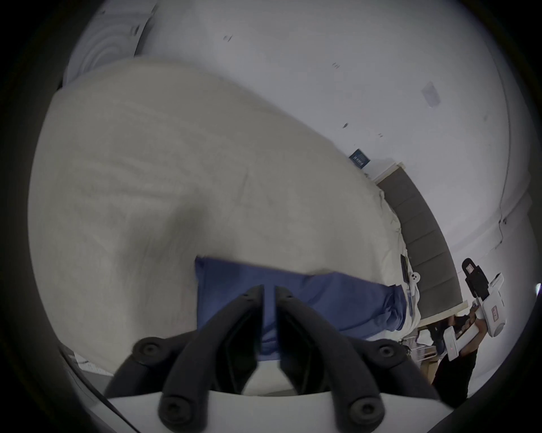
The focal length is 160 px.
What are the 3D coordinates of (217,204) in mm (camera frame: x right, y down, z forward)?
(-88, -20, 252)

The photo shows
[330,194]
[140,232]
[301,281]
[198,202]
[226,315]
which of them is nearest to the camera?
[226,315]

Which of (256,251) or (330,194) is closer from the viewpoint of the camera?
(256,251)

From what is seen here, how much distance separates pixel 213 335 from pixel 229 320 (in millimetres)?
13

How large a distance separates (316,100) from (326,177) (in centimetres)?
67.4

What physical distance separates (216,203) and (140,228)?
0.13 m

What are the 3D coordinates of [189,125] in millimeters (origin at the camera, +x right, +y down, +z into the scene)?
(-191, -213, 303)

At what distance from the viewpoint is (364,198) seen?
72.9 centimetres

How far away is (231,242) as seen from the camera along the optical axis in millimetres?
234

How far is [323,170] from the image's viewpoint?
22.88 inches

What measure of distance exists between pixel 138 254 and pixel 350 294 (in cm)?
40.2

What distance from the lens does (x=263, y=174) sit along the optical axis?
0.36 meters

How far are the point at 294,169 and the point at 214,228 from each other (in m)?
0.31

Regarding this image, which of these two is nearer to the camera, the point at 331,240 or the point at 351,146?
the point at 331,240

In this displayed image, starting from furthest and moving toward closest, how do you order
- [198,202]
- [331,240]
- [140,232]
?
[331,240], [198,202], [140,232]

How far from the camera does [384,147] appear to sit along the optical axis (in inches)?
40.02

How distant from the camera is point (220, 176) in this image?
28.5 centimetres

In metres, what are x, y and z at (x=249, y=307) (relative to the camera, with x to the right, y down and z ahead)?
(-0.012, 0.050, 0.079)

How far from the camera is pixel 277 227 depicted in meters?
0.30

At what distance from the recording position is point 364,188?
0.84 meters

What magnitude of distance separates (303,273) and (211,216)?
0.624ft

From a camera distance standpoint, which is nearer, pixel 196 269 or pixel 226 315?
pixel 226 315

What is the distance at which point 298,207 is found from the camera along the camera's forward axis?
14.54 inches
